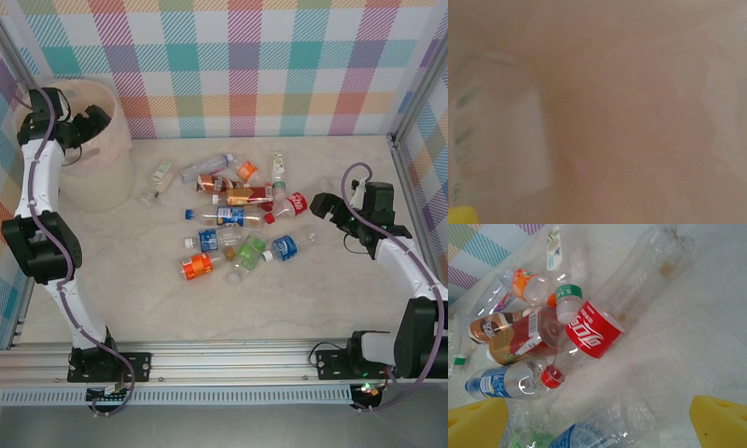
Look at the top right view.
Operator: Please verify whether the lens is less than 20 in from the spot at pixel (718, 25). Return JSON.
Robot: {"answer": true}
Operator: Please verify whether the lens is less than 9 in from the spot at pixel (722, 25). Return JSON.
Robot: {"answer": false}
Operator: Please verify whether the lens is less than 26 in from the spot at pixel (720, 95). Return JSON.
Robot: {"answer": true}
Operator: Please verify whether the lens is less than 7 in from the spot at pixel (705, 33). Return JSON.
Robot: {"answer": false}
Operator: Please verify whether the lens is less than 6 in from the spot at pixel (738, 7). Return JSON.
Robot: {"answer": false}
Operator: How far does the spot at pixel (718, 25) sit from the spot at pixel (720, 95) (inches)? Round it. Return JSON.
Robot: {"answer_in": 3}
